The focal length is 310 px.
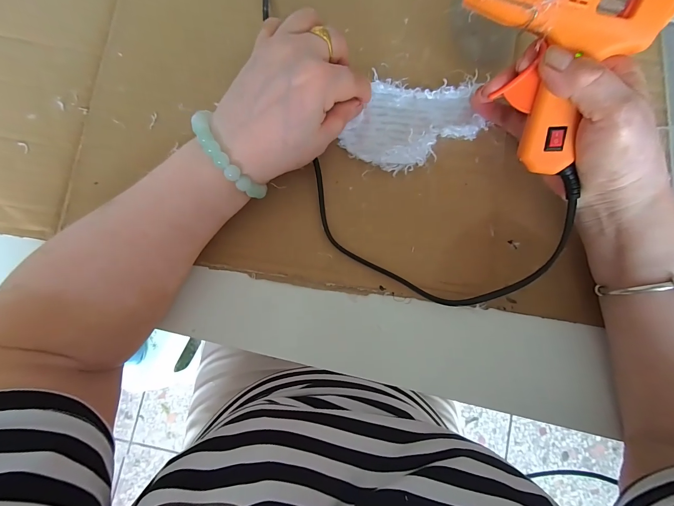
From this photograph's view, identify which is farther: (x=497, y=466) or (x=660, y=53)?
(x=660, y=53)

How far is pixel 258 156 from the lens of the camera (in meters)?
0.20

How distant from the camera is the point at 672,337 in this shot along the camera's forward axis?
0.667 ft

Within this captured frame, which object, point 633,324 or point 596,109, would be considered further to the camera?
point 633,324

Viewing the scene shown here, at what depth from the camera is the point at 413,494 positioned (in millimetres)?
181

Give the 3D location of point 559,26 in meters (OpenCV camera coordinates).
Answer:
(0.132, -0.134, 0.183)

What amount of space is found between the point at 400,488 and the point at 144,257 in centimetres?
20.8

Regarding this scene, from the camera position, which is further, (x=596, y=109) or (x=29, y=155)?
(x=29, y=155)

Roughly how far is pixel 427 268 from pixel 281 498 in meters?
0.18

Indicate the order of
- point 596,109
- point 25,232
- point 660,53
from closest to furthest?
point 596,109
point 25,232
point 660,53

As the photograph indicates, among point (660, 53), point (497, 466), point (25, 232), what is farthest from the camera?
point (660, 53)

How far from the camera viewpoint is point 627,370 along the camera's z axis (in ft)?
0.76

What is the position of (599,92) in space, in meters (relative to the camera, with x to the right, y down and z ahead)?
(0.148, -0.090, 0.175)

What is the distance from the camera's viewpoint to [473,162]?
0.859 ft

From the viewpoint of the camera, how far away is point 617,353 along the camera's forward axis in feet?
0.78

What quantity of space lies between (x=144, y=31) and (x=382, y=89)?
0.687 feet

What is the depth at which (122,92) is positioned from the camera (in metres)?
0.26

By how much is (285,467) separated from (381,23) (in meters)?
0.35

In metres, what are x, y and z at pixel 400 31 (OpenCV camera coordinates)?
(0.056, -0.197, 0.275)

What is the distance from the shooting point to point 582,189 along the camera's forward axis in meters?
0.22

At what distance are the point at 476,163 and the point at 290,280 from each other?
183 mm

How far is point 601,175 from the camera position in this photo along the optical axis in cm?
19.9

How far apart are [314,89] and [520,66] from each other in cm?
13.7
